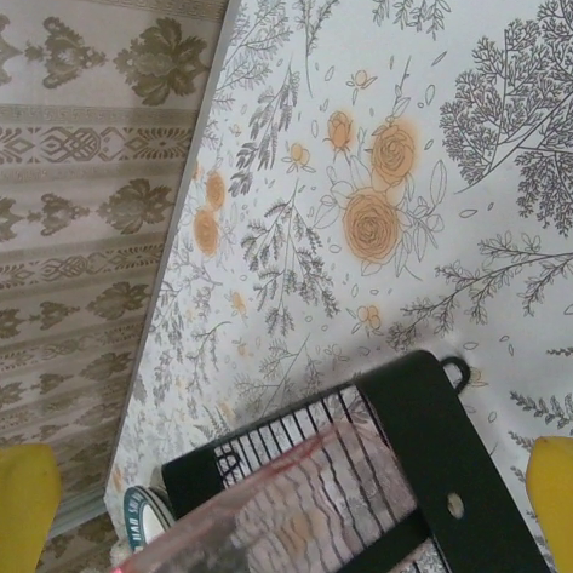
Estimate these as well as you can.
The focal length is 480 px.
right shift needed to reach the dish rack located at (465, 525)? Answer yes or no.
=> yes
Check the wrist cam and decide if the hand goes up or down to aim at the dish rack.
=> down
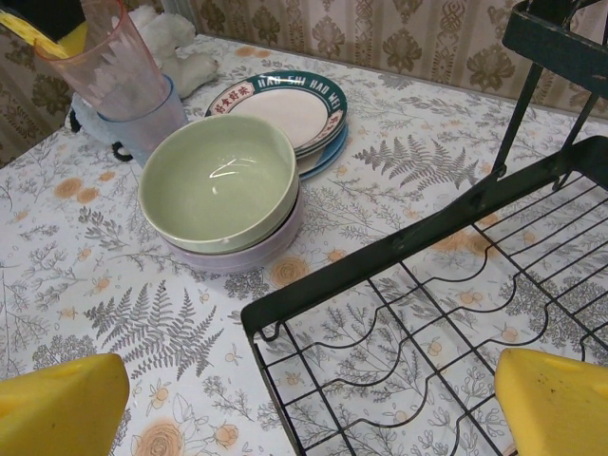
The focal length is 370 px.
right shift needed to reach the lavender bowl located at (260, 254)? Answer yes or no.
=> no
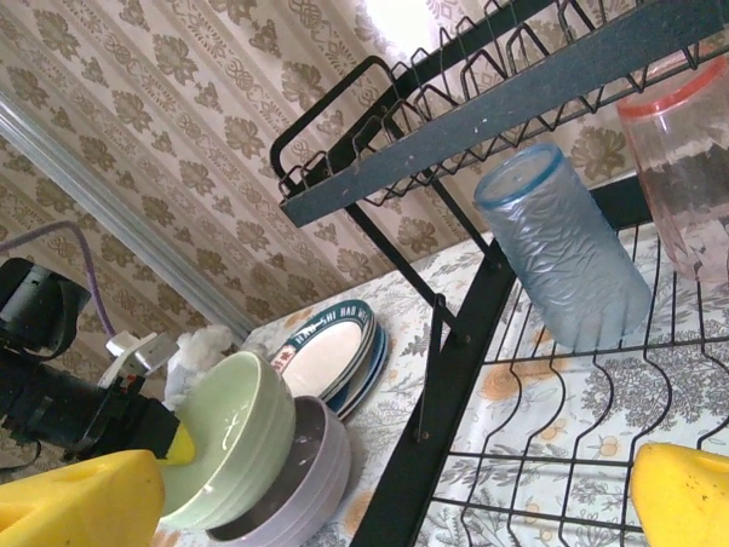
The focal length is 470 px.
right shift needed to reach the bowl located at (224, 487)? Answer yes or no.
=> no
